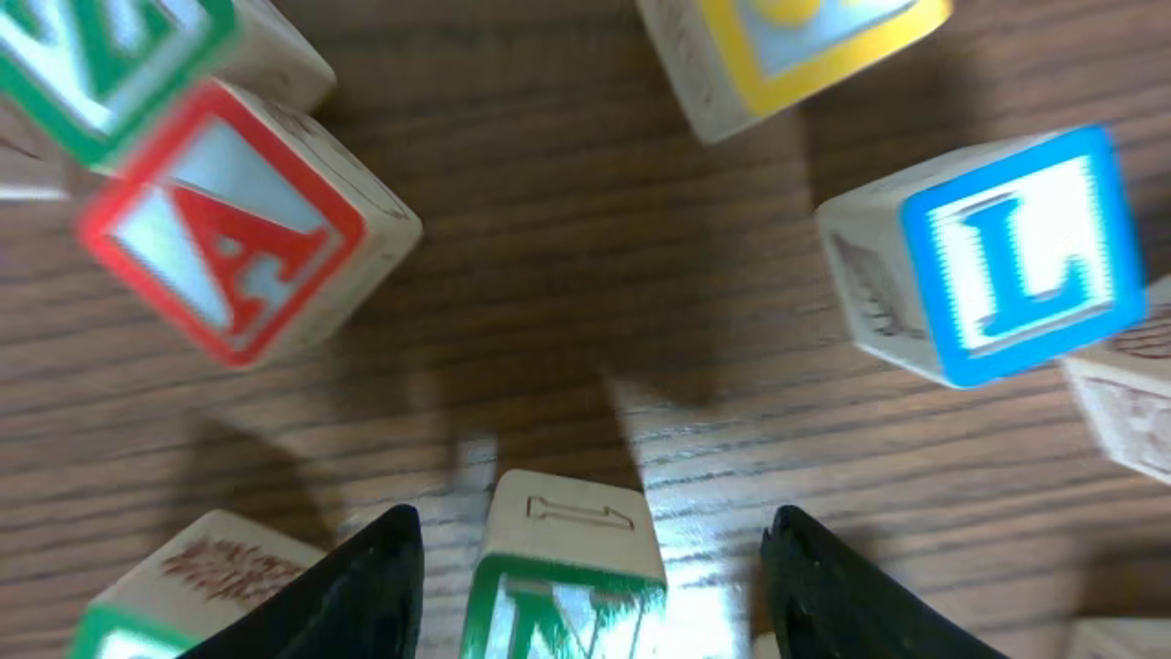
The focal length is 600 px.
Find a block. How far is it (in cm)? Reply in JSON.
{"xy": [981, 249], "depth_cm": 8.3}
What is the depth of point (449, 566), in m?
0.121
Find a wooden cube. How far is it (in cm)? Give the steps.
Pixel: (568, 601)
Edge pixels: (481, 562), (665, 593)
Apparent size = √((665 − 481)² + (593 − 562)²) = 187 px
Physical size ≈ 2.8 cm
Distance from the camera = focal length × physical size / apparent size = 600 × 2.8 / 187 = 9.0 cm
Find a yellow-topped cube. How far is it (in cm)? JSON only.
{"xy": [754, 54], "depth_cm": 7.8}
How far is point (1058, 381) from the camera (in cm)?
11.8
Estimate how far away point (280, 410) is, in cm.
11.4
